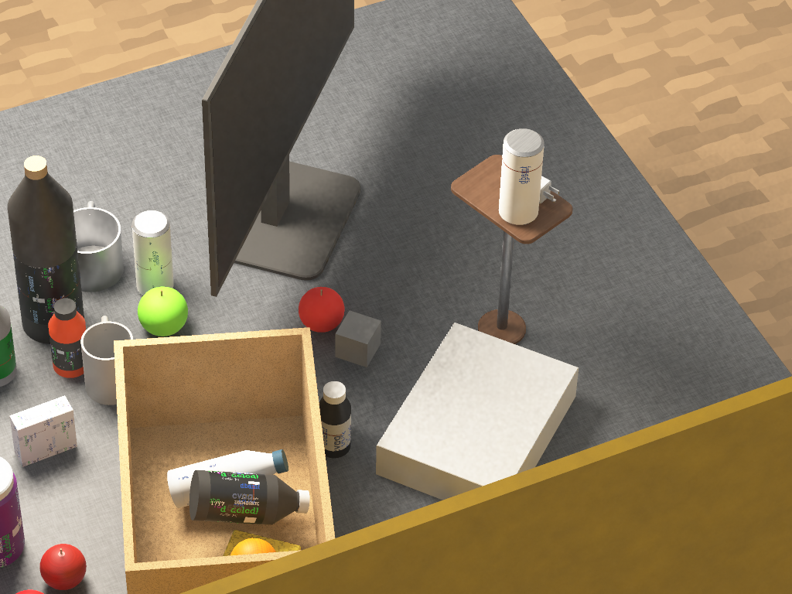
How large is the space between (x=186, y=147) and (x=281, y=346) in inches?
22.75

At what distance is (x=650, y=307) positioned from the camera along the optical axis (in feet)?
12.145

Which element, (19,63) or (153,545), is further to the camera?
(19,63)

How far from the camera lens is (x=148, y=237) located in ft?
11.797

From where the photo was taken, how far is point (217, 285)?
3509mm

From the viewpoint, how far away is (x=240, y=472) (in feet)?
10.964

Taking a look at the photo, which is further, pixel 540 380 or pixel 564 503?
pixel 540 380

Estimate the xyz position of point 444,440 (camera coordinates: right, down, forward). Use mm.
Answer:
(65, 191, 3444)

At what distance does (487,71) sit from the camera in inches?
158.95

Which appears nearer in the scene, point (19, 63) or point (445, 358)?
point (445, 358)

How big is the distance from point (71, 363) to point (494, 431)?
597 millimetres

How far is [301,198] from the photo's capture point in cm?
382.4

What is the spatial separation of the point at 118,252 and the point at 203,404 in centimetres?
30.5

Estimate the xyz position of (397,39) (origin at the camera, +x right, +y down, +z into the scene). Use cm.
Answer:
(0.2, -40.7, 408.4)

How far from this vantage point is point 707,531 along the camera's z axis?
3061 millimetres

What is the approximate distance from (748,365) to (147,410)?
845 mm

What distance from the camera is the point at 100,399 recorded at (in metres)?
3.551
